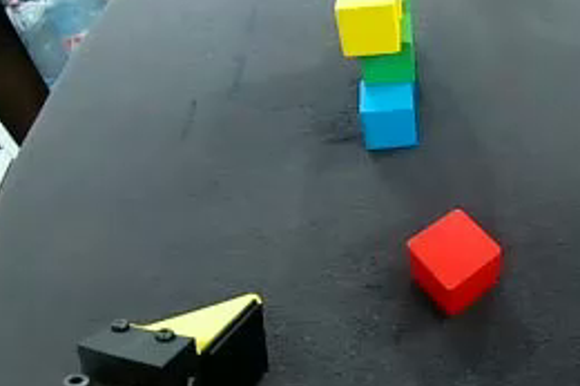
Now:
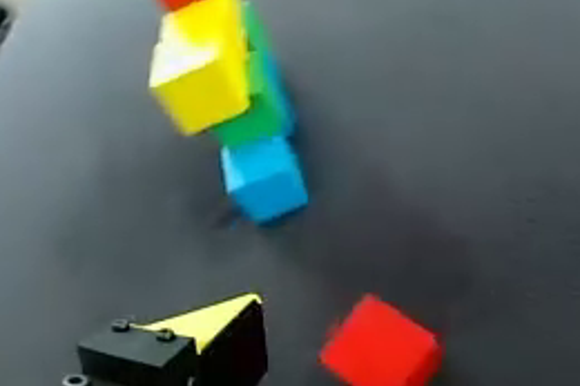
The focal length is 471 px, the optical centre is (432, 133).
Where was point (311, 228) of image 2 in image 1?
[410, 163]
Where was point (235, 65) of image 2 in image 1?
[397, 16]
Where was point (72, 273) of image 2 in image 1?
[179, 151]
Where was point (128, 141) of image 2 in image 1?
[261, 64]
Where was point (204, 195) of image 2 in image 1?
[327, 117]
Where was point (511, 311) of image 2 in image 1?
[558, 262]
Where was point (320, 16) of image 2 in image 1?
[451, 12]
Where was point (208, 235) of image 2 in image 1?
[322, 150]
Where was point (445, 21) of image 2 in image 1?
[554, 41]
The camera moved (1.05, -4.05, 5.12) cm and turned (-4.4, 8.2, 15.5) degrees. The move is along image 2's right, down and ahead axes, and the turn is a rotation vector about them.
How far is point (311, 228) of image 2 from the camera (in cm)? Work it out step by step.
Same point in image 1: (410, 163)
Lens distortion: small
With the camera's turn undone = (410, 163) rotated by (4.4, -8.2, -15.5) degrees = (347, 141)
Disparity in y = 141 − 228 = -87 px
Pixels from centre = 141 − 133 = 8 px
Depth = (focal length × move down − pixels from centre × move ahead) ÷ disparity = (471 × (-4.05) − 8 × 5.12) ÷ (-87) = (-1907.55 − 40.96) ÷ (-87) = -1948.51 ÷ (-87) = 22.4 cm
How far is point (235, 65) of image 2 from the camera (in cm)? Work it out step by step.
Same point in image 1: (397, 16)
Lens distortion: too large to triangulate
Estimated depth ≈ 17.9 cm
